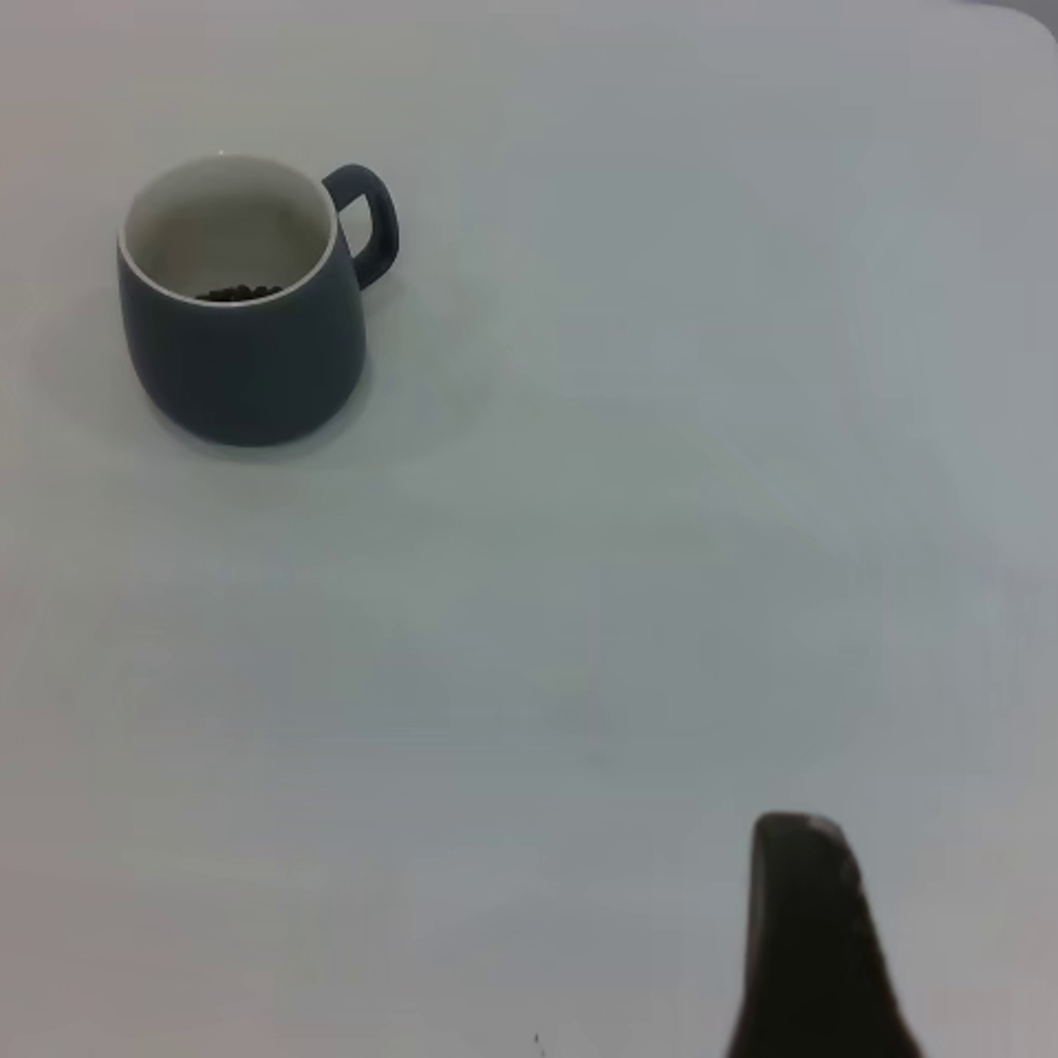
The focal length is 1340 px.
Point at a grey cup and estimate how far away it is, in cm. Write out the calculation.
Location: (245, 333)
Edges: (241, 446), (265, 158)
Size in the image = √((265 − 241)² + (446 − 158)²) = 289 px
Real size ≈ 11.0 cm
Depth = focal length × real size / size in the image = 1340 × 11.0 / 289 = 51.0 cm
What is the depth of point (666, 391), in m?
0.560
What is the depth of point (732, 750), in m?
0.480
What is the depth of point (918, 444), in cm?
55.2
